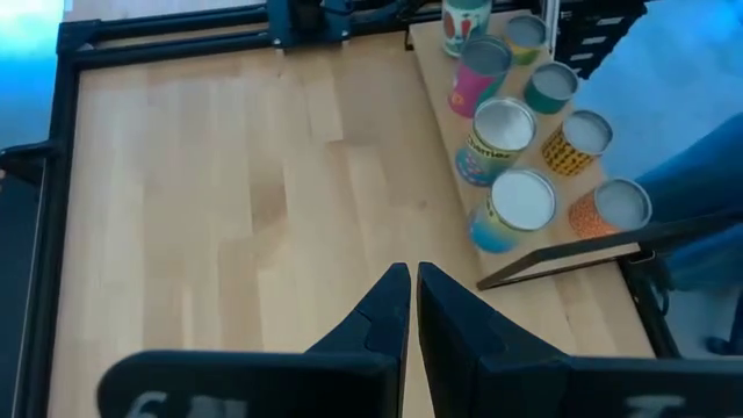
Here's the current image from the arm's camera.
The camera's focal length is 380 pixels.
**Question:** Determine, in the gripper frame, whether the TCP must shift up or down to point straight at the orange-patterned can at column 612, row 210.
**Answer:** In the gripper's own frame, pointing straight at the orange-patterned can at column 612, row 210 requires the gripper to move down.

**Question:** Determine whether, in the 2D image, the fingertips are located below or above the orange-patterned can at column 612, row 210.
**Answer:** The fingertips appear below the orange-patterned can at column 612, row 210 in the 2D image.

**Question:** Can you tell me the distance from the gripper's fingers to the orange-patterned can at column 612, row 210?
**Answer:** The straight-line distance between the gripper tips and the orange-patterned can at column 612, row 210 is 398 millimeters.

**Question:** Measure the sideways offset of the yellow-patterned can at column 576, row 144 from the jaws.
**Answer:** The lateral offset of the yellow-patterned can at column 576, row 144 from the gripper fingertips is 229 millimeters to the right.

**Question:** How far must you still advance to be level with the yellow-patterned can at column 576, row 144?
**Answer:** The forward distance from the fingertips along the tool axis to the yellow-patterned can at column 576, row 144 is 350 millimeters.

